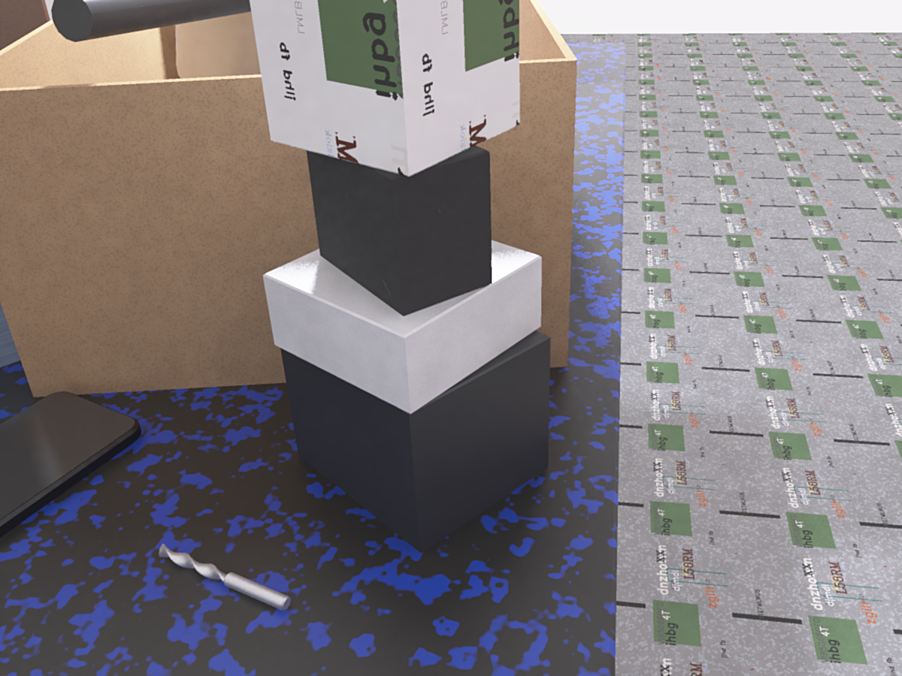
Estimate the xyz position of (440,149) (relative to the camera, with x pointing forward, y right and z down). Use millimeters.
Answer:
(310, -4, -66)

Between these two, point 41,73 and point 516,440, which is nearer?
point 516,440

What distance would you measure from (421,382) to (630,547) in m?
1.265

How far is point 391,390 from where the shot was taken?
1.115 ft

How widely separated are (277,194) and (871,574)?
134.2 cm

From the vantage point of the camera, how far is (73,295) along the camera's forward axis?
463mm

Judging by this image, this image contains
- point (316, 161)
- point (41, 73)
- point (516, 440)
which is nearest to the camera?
point (316, 161)

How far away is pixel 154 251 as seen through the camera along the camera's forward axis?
0.452 metres

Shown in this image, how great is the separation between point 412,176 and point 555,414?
0.192m

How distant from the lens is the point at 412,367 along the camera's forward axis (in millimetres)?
329

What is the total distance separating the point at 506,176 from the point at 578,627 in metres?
0.216

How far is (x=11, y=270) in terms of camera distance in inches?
17.86

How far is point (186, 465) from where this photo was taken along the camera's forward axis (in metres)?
0.437

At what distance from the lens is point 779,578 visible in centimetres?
143.8

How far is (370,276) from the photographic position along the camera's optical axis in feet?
1.124

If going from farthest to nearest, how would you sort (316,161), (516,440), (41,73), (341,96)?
1. (41,73)
2. (516,440)
3. (316,161)
4. (341,96)

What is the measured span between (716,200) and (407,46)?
2.651 metres

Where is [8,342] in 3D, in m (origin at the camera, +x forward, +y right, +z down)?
(0.520, -0.261, 0.003)

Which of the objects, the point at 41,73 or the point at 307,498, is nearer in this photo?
the point at 307,498

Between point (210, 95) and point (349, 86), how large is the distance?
0.454 feet

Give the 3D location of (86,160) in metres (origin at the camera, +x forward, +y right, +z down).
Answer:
(0.425, -0.175, -0.086)

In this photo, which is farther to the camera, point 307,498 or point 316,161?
point 307,498

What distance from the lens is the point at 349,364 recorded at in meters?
0.352
